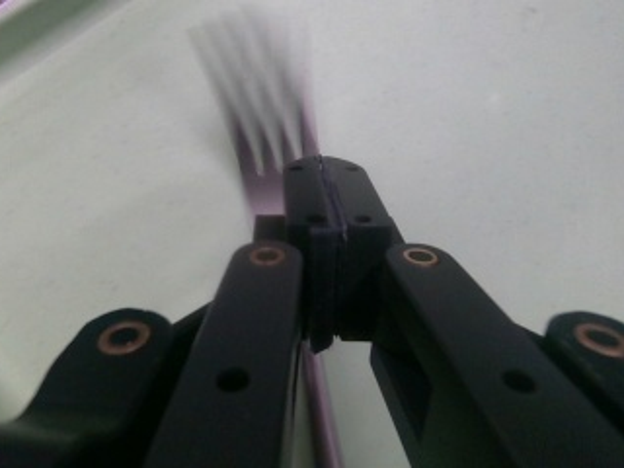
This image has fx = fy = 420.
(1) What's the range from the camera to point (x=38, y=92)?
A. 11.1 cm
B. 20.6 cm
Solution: A
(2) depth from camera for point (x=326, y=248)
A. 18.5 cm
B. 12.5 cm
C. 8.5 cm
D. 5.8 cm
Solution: C
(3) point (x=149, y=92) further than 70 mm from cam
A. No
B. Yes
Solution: B
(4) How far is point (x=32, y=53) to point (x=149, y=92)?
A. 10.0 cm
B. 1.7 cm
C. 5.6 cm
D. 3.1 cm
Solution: D
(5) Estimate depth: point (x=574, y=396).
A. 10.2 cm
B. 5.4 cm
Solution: B
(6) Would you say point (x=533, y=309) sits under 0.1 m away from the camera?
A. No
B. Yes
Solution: A
